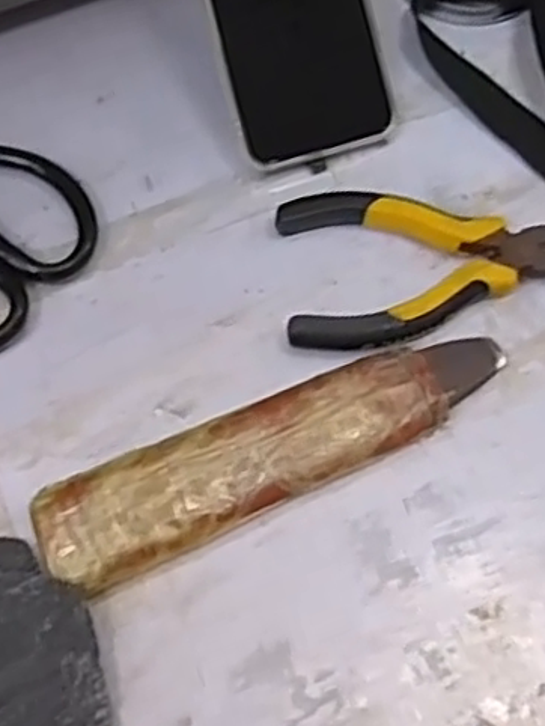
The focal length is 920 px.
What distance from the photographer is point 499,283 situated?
1.276 feet

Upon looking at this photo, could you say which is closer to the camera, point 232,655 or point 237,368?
point 232,655

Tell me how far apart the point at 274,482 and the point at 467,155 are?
18.5cm

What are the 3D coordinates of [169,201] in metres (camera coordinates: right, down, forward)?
(-0.047, -0.074, 0.411)

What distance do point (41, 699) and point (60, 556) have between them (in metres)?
0.045

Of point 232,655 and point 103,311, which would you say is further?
point 103,311

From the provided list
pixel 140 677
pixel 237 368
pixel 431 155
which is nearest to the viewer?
pixel 140 677

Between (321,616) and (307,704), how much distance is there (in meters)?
0.028

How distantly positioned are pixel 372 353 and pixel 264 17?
16.0 cm

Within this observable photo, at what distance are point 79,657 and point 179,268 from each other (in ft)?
0.515

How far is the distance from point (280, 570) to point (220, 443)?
0.166 ft

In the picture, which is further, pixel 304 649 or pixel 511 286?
pixel 511 286

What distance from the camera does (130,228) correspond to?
1.325 ft

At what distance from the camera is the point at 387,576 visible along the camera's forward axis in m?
0.354

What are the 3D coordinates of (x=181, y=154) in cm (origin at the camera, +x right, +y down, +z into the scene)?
(-4.3, -9.8, 41.9)

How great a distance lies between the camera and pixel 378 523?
1.189ft

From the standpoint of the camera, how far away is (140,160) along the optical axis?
1.371 feet

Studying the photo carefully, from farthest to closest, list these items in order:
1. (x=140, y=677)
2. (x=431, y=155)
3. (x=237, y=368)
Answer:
(x=431, y=155), (x=237, y=368), (x=140, y=677)

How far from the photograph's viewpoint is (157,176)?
415 millimetres

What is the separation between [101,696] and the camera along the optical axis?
329 millimetres

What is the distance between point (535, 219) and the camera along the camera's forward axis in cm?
41.7

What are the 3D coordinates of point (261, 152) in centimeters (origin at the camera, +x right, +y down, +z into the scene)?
(-0.5, -9.7, 41.4)

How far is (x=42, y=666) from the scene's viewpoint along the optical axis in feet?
1.075
